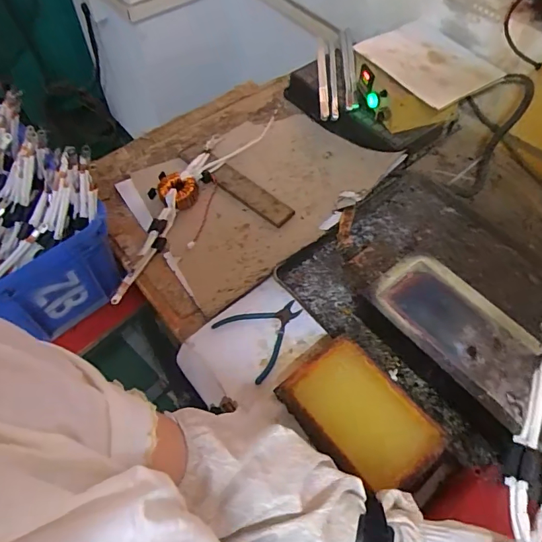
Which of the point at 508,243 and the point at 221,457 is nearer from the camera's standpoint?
the point at 221,457

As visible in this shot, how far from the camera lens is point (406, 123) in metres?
0.938

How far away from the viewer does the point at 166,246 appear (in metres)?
0.865

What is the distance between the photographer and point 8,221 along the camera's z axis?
2.536 feet

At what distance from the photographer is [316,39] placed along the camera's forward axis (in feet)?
4.013

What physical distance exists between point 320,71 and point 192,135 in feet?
1.138

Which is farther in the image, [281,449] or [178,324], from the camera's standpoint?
[178,324]

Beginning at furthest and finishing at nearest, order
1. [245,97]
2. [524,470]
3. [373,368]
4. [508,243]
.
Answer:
[245,97]
[508,243]
[373,368]
[524,470]

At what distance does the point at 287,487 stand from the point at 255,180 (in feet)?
2.261

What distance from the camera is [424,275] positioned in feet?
2.302

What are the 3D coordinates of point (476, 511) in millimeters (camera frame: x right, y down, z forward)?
(234, 273, 499)

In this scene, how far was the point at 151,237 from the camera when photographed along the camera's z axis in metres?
0.823

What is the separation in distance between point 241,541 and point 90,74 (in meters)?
1.951

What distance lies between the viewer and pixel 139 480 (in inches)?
10.33

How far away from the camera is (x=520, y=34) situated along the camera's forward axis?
2.871 ft

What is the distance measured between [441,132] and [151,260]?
0.711 meters

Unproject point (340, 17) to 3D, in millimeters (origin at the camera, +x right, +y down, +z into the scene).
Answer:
(211, -774, 1339)

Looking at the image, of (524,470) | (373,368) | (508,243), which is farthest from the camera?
(508,243)

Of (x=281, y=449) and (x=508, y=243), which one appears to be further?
(x=508, y=243)

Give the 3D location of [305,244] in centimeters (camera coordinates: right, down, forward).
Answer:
(6.4, -5.0, 81.4)

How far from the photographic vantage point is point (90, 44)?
169.0 centimetres

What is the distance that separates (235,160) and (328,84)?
29.3cm

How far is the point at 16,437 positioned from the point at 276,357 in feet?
1.669
